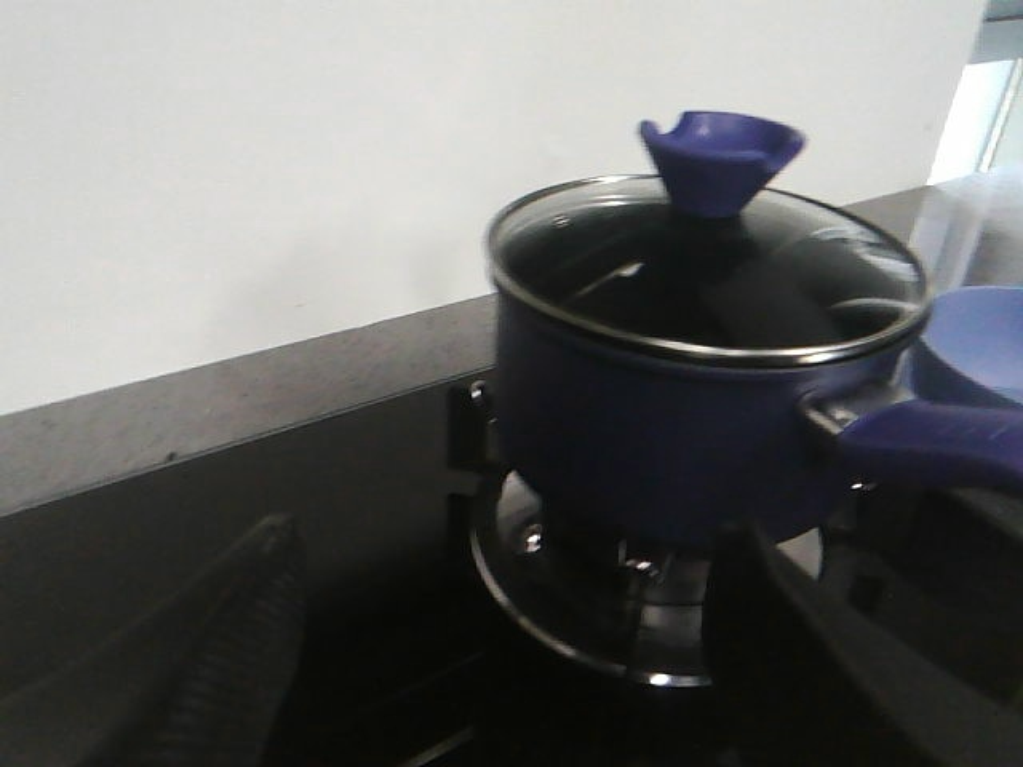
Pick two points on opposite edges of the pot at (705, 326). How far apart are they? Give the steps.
True size ≈ 15.9 cm
Opposite edges: (496, 377), (926, 285)
Size in the image = √((926 − 496)² + (377 − 285)²) = 440 px
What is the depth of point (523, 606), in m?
0.333
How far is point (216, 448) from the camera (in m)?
0.431
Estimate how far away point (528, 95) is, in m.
0.537
